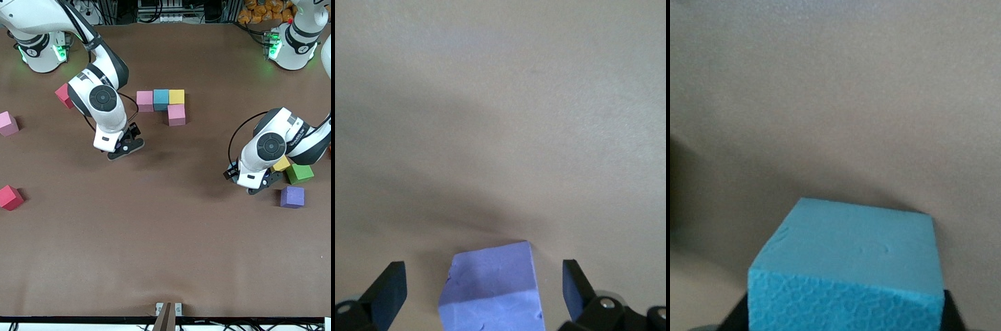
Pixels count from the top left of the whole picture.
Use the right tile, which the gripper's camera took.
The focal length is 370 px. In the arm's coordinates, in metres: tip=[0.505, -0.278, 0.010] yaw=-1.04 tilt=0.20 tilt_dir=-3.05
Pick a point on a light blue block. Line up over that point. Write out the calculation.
Light blue block: pixel (843, 309)
Where the gripper would land: (854, 294)
Error right in the image ~ 0.006 m (measured parallel to the ground, though from here the point appears left of the landing spot)
Error up in the image ~ 0.036 m (measured parallel to the ground, though from here the point appears below the landing spot)
Image right, in the arm's axes = (cos(yaw), sin(yaw)) = (cos(-1.04), sin(-1.04)) = (0.506, -0.862)
Image up, in the arm's axes = (-sin(yaw), cos(yaw)) = (0.862, 0.506)
Move = error right * image right + error up * image up = 0.006 * (0.506, -0.862) + 0.036 * (0.862, 0.506) = (0.034, 0.013) m
New position = tip + move = (0.505, -0.278) + (0.034, 0.013) = (0.539, -0.265) m
Distance to move = sqrt(0.034**2 + 0.013**2) = 0.036 m
Lined up already (within 0.02 m)? 0.036 >= 0.02, so no
